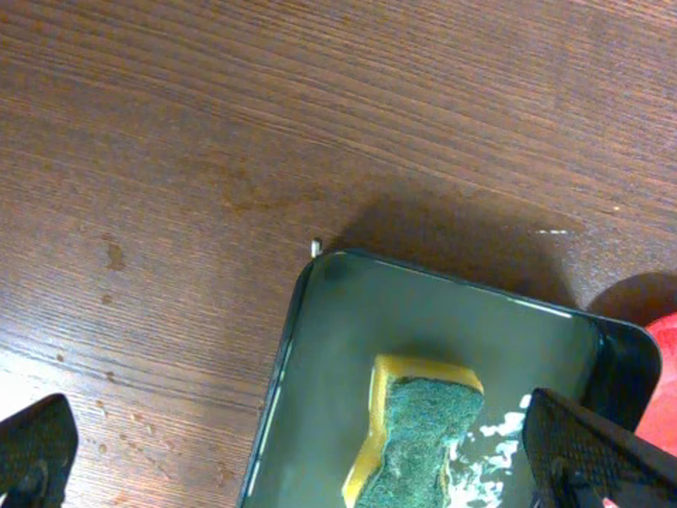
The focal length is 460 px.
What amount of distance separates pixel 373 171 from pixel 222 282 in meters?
0.104

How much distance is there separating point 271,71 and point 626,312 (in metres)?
0.245

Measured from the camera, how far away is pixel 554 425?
8.8cm

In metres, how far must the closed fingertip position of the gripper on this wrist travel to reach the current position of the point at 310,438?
0.192

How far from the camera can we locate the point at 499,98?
25.1 cm

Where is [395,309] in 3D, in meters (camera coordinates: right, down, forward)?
(0.032, 0.031, 0.262)

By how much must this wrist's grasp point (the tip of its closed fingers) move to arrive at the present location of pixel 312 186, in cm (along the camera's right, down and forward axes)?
(-0.6, -7.0, 15.5)

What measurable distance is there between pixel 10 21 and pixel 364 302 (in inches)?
9.35

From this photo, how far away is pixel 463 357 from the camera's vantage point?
0.271m

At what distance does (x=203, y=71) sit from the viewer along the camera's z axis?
234 mm

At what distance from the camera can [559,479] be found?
0.286 feet

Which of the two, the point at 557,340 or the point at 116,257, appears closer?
the point at 116,257

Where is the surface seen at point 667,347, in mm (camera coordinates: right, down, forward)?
(192, 55, 281)

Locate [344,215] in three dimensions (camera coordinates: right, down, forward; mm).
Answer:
(3, -21, 254)

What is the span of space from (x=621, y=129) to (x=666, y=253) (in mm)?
77

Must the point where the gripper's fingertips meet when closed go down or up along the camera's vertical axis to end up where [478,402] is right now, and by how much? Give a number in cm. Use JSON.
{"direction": "down", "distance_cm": 4.4}

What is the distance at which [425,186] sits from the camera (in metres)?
0.256

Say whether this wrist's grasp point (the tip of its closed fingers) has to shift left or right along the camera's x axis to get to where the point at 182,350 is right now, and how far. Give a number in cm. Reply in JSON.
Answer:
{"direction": "left", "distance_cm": 8.2}

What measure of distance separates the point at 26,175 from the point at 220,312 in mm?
129

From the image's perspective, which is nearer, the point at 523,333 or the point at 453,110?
the point at 453,110

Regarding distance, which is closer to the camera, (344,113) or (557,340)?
(344,113)

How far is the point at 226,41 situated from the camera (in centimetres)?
23.3

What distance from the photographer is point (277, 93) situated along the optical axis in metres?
0.240

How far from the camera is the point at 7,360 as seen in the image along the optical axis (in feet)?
0.822

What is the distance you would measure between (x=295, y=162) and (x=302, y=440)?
0.162 metres
